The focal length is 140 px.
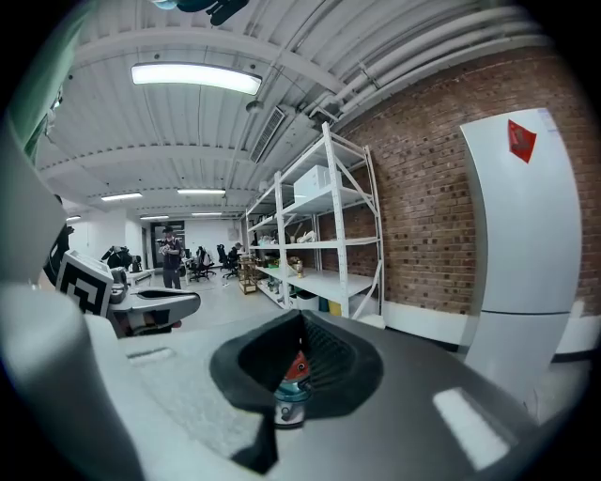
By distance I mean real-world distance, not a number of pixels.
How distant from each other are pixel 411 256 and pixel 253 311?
223.3 cm

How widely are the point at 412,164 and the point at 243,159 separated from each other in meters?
2.641

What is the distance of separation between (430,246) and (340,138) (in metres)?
1.197

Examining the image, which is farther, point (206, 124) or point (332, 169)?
point (206, 124)

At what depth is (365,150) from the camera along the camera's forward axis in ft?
4.134

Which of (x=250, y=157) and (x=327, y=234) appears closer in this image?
(x=327, y=234)

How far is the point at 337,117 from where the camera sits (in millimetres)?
1374

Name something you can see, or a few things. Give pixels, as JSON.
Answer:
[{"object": "far-off vacuum cleaner", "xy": [293, 383]}]

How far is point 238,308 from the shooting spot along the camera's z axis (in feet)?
7.023

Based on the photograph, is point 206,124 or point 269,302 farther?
point 269,302

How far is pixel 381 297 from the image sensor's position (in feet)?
4.135

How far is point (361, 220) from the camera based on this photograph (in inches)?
60.00

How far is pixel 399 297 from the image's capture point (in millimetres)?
1188

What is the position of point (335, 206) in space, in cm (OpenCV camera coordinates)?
(23.2, -24.6, 96.0)

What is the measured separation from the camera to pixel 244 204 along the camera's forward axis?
545.6 centimetres

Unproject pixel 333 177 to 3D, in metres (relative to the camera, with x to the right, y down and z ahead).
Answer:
(0.223, -0.458, 0.945)

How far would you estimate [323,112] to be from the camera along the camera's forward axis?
129.4 centimetres

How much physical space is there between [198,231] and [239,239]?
1.768 metres
